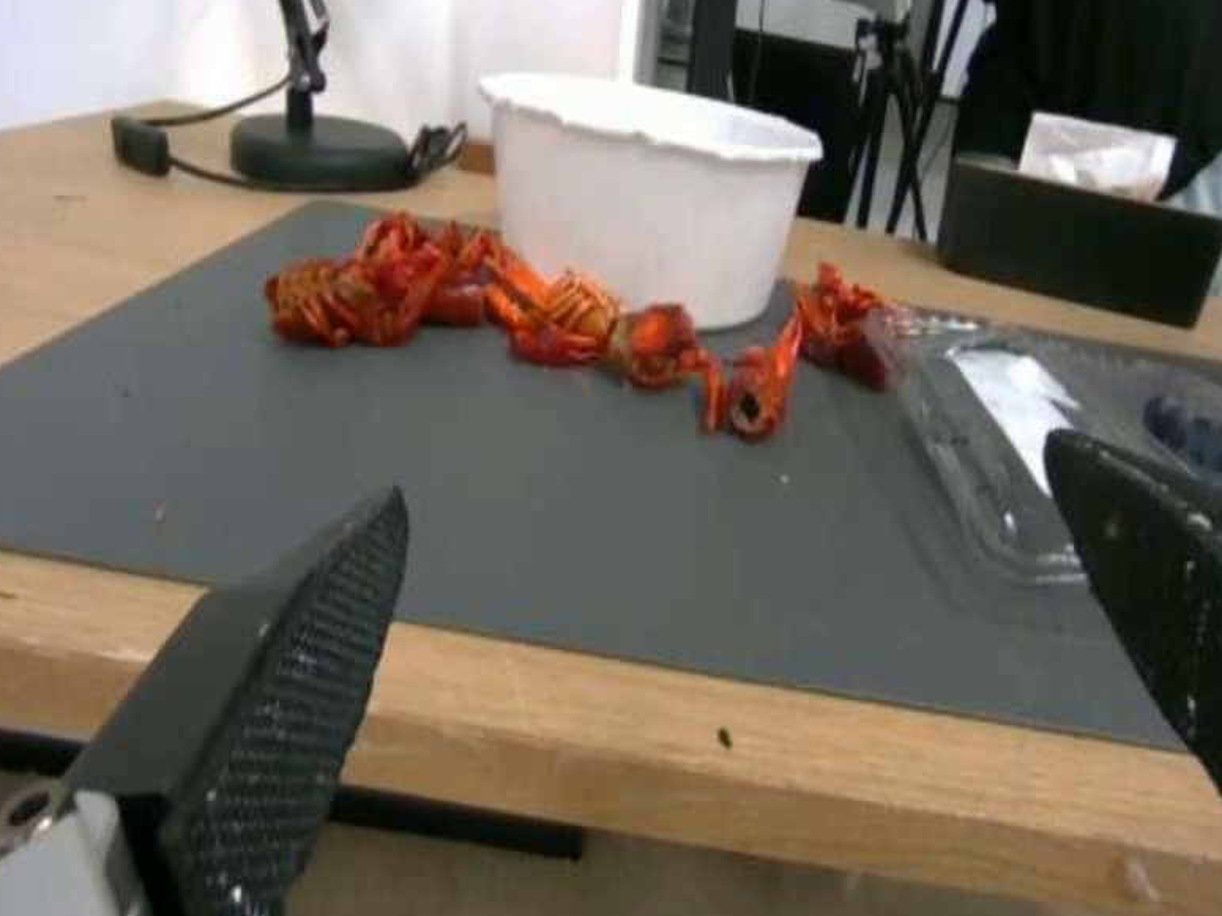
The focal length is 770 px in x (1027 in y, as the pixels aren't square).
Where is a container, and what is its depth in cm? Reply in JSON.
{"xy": [655, 191], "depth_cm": 43.2}
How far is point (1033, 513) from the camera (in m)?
0.300
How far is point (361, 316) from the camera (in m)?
0.389
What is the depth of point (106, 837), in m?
0.062
